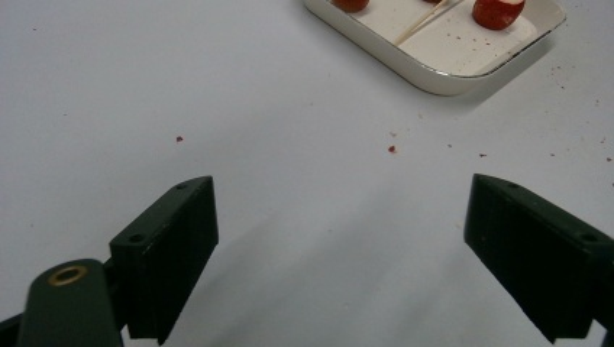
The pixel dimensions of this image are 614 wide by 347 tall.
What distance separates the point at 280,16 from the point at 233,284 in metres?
0.178

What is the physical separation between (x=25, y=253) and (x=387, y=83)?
183 mm

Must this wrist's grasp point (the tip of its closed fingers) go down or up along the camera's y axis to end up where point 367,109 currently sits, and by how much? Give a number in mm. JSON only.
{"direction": "up", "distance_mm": 42}

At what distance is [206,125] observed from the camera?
0.153 meters

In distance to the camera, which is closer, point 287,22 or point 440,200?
point 440,200

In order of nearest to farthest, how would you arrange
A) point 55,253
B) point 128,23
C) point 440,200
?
point 55,253
point 440,200
point 128,23

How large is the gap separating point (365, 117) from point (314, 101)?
0.093 feet

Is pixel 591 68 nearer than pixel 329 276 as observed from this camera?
No

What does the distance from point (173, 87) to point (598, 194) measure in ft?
0.719

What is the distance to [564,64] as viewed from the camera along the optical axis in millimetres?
212

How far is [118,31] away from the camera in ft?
0.619

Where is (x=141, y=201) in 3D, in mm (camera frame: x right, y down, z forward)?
(-68, 11, 127)

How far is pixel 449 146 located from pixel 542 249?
0.098 metres

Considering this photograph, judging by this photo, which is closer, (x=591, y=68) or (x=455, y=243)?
(x=455, y=243)

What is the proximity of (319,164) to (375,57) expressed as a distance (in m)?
0.089

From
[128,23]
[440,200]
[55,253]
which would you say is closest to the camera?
[55,253]

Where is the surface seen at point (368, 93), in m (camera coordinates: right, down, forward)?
(0.034, -0.045, 0.177)

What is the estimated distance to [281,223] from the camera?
12.7 cm

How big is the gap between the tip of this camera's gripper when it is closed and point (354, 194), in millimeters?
27

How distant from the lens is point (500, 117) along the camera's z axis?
17.5 centimetres

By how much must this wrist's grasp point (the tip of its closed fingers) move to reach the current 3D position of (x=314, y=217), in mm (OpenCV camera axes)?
(-6, 11, 17)

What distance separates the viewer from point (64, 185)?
128 millimetres

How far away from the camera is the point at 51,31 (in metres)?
0.183

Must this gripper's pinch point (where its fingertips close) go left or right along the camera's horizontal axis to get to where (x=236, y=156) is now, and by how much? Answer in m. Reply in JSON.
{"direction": "left", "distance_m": 0.042}

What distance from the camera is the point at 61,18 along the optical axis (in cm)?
19.1

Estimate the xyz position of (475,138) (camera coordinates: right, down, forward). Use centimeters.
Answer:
(8.8, -1.9, 16.4)

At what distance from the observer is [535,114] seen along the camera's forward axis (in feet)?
0.587
